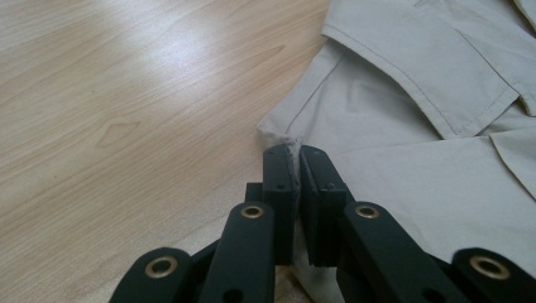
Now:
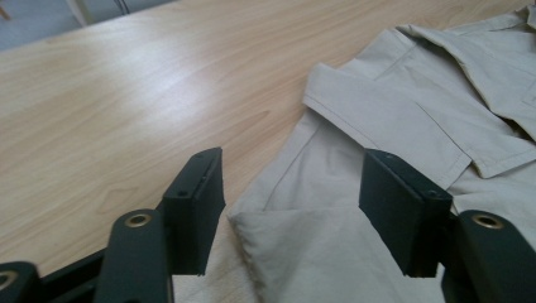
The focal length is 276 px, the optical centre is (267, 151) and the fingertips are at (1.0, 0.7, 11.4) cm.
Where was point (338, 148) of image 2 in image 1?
[361, 82]
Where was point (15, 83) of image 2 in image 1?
[12, 19]
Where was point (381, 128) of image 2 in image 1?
[413, 56]
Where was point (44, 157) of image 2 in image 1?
[43, 91]
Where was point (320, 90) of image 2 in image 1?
[342, 18]
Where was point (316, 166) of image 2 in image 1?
[335, 102]
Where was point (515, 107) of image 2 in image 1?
out of view
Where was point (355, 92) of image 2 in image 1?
[384, 18]
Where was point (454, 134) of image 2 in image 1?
[499, 66]
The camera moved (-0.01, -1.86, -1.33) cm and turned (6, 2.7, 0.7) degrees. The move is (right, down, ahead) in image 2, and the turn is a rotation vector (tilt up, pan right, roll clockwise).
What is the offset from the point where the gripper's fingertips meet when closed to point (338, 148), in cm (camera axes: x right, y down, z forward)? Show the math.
Match in image 1: (361, 82)
Lens distortion: small
Without the rotation = (361, 82) rotated by (-6, -2.7, -0.7) degrees = (344, 112)
Disparity in y = 112 - 148 = -36 px
Pixels from centre = 112 - 151 = -39 px
Depth = (focal length · move down - pixels from centre · move ahead) / disparity = (276 · (-1.86) - (-39) · (-1.33)) / (-36) = (-513.36 - 51.87) / (-36) = -565.23 / (-36) = 15.7 cm
Right of the camera = (x - centre x) · depth / focal length = (338 - 267) · 15.7 / 276 = 4.0 cm
Down from the camera = (y - centre y) · depth / focal length = (148 - 151) · 15.7 / 276 = -0.2 cm
Offset = (right, down, depth) - fingertips = (4.0, -0.2, 15.7) - (1.0, 0.7, 11.4) = (3.0, -0.9, 4.3) cm
Between the fingers? no
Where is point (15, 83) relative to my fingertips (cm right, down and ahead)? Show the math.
Match in image 1: (12, 19)
Lens distortion: small
Without the rotation = (12, 19) rotated by (-6, -2.7, -0.7) degrees = (-3, 51)
Disparity in y = 51 - 83 = -32 px
Pixels from centre = 51 - 151 = -100 px
Depth = (focal length · move down - pixels from centre · move ahead) / disparity = (276 · (-1.86) - (-100) · (-1.33)) / (-32) = (-513.36 - 133) / (-32) = -646.36 / (-32) = 20.2 cm
Right of the camera ≈ -18.7 cm
Down from the camera ≈ -5.0 cm
Offset = (right, down, depth) - fingertips = (-18.7, -5.0, 20.2) - (1.0, 0.7, 11.4) = (-19.7, -5.7, 8.8) cm
Between the fingers? no
